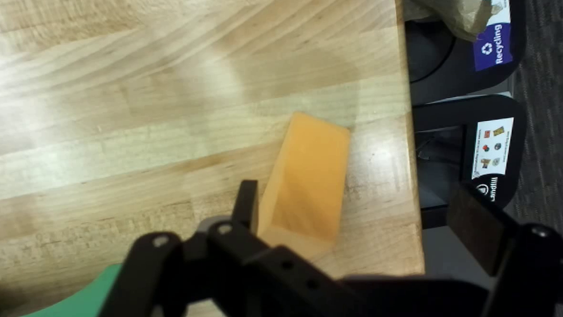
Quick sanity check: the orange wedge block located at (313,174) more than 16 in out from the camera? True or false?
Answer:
false
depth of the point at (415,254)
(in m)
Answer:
I'd estimate 0.251 m.
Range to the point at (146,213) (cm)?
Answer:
Its depth is about 23.2 cm.
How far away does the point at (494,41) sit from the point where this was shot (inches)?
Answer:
Approximately 26.9 in.
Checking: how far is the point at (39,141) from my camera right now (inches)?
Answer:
That's 8.4 in.
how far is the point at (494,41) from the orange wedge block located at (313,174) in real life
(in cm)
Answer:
67.8 cm
